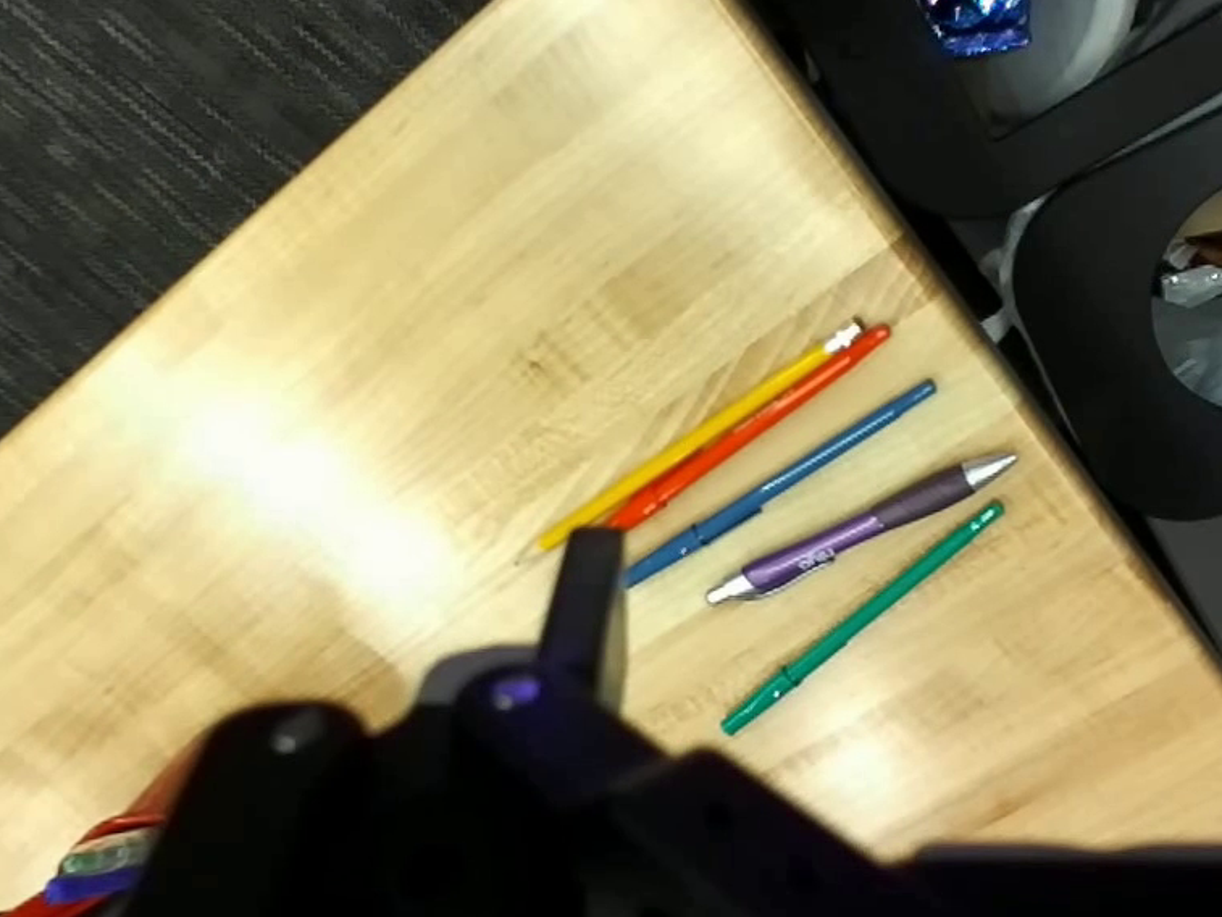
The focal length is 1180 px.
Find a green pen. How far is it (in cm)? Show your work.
Location: (961, 536)
Edge pixels: (724, 730), (1003, 505)
Size in pixels = sqrt((1003 - 724)**2 + (730 - 505)**2) = 358 px
Actual size ~ 15.3 cm
Distance from the camera = focal length * actual size / size in pixels = 1180 * 15.3 / 358 = 50.4 cm
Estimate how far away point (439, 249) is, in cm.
45.6
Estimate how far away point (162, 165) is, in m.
1.510
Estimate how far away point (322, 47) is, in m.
1.436
